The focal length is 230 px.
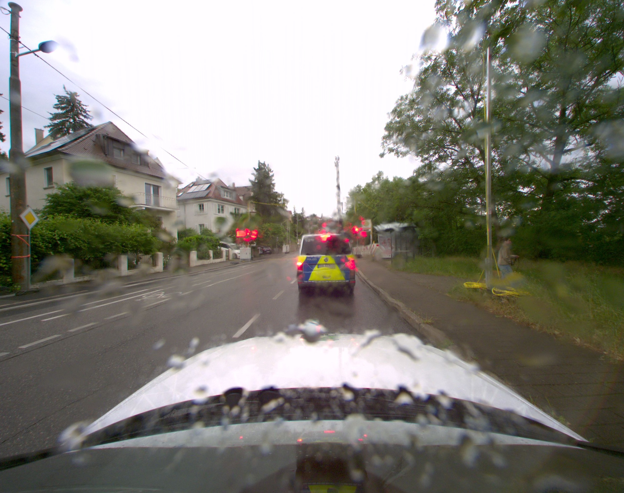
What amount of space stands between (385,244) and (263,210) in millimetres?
38210

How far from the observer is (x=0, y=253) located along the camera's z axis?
25.0 feet

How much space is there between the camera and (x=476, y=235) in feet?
52.2

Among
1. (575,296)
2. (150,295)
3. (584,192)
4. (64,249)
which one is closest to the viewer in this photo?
(575,296)

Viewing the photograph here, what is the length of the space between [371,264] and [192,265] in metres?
13.2

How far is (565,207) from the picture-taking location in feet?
34.5

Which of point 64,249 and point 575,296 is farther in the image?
point 64,249

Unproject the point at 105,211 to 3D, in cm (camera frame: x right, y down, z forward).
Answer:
(-1255, -198, 1387)

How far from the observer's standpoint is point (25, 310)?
5.77 meters

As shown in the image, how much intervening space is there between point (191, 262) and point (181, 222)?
73.1 feet

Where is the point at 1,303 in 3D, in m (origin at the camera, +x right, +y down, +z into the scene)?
(-8.55, 1.56, 6.34)

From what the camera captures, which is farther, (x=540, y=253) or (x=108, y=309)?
(x=540, y=253)

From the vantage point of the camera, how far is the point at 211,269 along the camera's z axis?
1580cm

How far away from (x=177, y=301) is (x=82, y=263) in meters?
7.88

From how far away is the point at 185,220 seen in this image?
3588 centimetres

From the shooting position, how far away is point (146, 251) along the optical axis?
13417 mm

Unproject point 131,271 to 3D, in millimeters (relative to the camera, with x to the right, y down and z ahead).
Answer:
(-9665, 1342, 12218)

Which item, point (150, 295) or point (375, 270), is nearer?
point (150, 295)

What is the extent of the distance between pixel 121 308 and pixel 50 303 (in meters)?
2.61

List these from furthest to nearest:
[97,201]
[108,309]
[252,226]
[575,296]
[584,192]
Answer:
[252,226] > [97,201] > [584,192] > [108,309] > [575,296]

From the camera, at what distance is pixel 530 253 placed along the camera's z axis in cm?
1070

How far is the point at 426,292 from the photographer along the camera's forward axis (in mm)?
6569

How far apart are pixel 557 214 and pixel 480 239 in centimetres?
628
